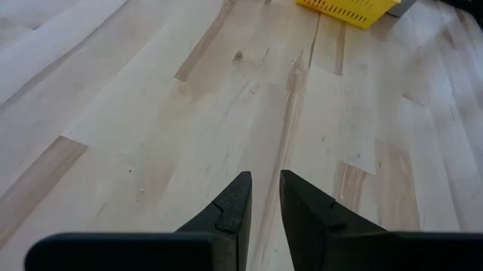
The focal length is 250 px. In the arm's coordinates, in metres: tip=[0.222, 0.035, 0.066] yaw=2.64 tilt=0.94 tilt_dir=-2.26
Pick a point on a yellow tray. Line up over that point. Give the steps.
Yellow tray: at (358, 11)
Where the gripper would land: (230, 224)
Offset right in the image ≈ 0.186 m
Offset up in the image ≈ 0.320 m
Image right, in the arm's axes = (cos(yaw), sin(yaw)) = (cos(2.64), sin(2.64)) = (-0.877, 0.481)
Image up, in the arm's axes = (-sin(yaw), cos(yaw)) = (-0.481, -0.877)
Move = offset right × image right + offset up × image up = 0.186 × (-0.877, 0.481) + 0.320 × (-0.481, -0.877) = (-0.317, -0.191) m
Goal = tip + move = (0.222, 0.035) + (-0.317, -0.191) = (-0.095, -0.156) m
Length of the move = √((-0.317)² + (-0.191)²) = 0.370 m
Lined up already (within 0.02 m)? 0.370 ≥ 0.02, so no
